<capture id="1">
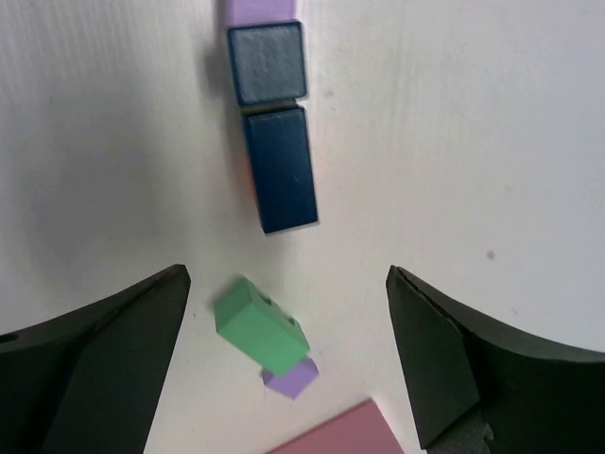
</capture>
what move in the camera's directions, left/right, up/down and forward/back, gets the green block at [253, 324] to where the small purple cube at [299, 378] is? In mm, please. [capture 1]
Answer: right 27 millimetres, down 51 millimetres, forward 47 millimetres
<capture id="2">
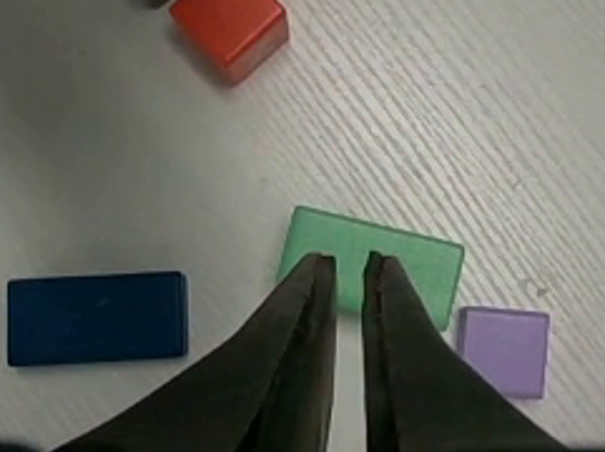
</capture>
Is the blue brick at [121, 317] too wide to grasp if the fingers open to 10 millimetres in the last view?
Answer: yes
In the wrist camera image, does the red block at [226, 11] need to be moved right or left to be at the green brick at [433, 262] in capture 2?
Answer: right
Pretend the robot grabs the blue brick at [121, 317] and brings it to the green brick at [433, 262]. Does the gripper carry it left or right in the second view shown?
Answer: right
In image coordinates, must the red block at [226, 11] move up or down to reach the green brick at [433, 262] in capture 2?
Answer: down
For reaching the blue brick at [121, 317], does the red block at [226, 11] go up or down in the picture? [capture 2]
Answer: down
